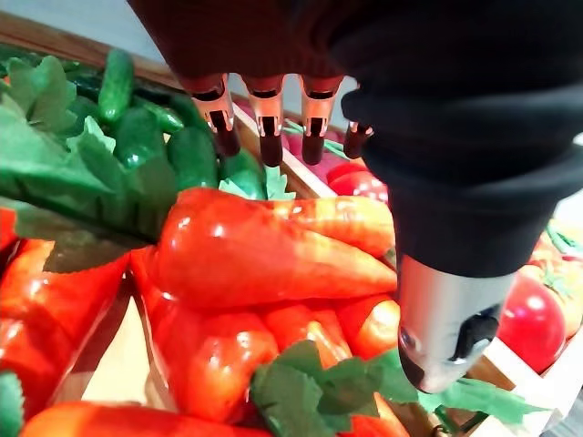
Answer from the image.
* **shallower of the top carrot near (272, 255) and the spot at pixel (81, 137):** spot at pixel (81, 137)
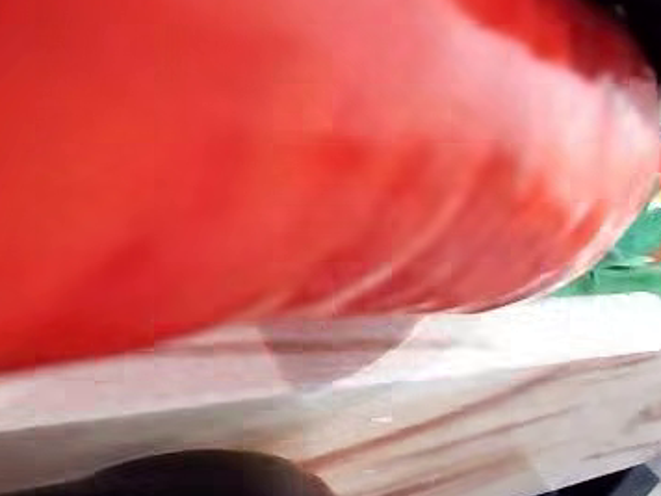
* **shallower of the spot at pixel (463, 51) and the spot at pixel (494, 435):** spot at pixel (463, 51)
